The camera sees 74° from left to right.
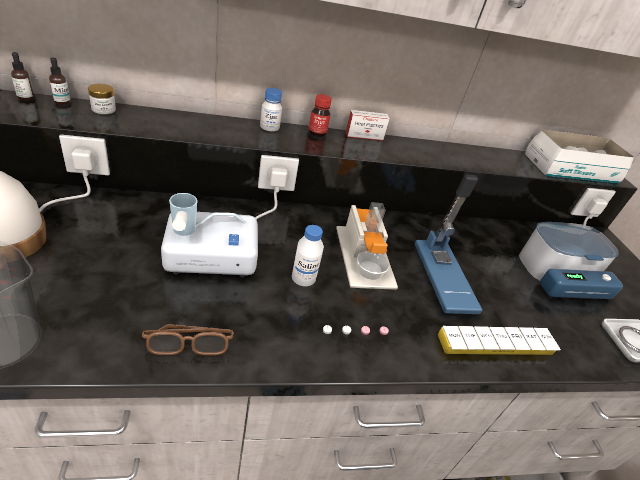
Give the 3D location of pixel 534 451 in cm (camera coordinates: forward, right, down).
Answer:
(99.7, 50.0, 49.3)

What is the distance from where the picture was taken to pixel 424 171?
1.015 m

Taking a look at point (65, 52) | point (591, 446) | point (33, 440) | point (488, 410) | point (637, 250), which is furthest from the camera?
point (637, 250)

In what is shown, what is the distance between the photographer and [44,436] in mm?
631

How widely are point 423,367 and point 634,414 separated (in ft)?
1.851

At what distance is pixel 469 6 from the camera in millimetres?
723

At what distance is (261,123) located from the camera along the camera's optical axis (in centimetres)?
99.6

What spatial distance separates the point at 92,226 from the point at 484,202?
91.2cm

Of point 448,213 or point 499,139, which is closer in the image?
point 448,213

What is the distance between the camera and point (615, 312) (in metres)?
0.934

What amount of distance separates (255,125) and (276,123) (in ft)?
0.184

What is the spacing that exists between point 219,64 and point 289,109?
188 millimetres

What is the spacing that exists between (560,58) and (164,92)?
0.941 metres

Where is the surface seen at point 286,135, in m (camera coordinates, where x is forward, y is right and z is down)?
(1.002, -0.079, -0.245)

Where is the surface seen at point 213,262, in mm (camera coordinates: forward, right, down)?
(771, -192, 41)

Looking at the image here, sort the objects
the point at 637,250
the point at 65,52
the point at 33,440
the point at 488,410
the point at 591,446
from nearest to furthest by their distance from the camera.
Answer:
the point at 33,440 → the point at 488,410 → the point at 65,52 → the point at 591,446 → the point at 637,250

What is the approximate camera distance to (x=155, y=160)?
3.005 feet

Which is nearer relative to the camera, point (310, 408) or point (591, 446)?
point (310, 408)

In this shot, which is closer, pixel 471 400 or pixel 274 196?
pixel 471 400

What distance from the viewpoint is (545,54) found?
1.019 meters

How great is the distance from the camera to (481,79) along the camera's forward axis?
1041mm

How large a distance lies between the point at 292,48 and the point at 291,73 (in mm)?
55

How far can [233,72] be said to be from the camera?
962mm
